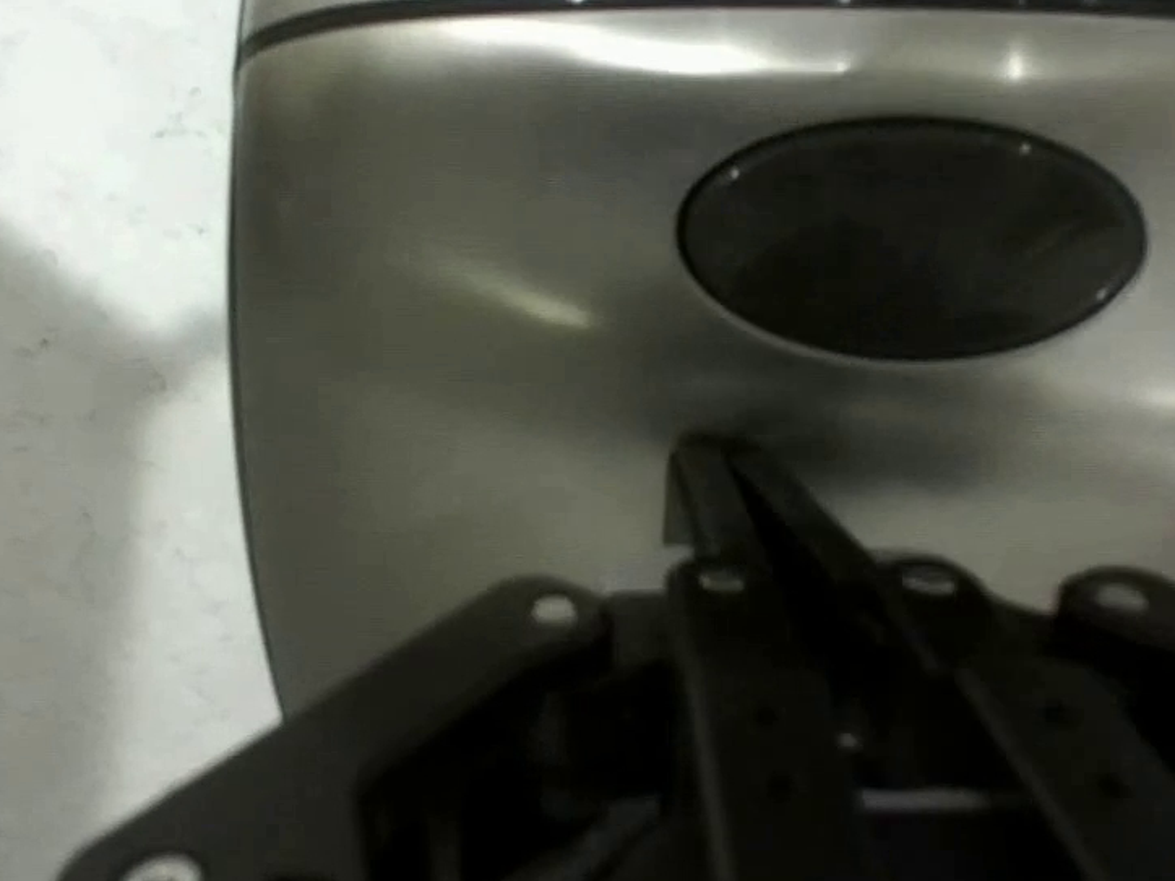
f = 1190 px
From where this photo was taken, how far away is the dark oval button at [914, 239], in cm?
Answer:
The camera is 16 cm from the dark oval button at [914, 239].
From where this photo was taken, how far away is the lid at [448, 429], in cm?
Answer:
The camera is 19 cm from the lid at [448, 429].
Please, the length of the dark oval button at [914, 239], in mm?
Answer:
It measures roughly 62 mm.
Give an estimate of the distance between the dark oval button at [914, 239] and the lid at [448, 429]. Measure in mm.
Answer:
approx 77 mm
